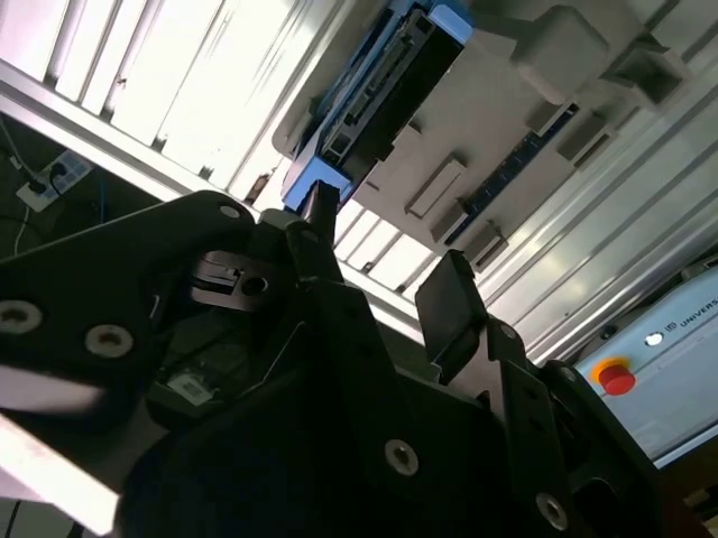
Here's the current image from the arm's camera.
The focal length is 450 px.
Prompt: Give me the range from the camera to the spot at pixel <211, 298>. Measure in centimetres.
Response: Maybe 10.8 cm.

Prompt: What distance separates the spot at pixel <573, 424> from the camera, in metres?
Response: The camera is 0.115 m from the spot at pixel <573, 424>.

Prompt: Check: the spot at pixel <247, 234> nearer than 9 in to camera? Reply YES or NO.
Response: YES

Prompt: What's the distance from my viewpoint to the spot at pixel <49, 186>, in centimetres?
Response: Close to 118.6 cm.

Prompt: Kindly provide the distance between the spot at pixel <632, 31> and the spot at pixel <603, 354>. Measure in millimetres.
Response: About 274 mm apart.

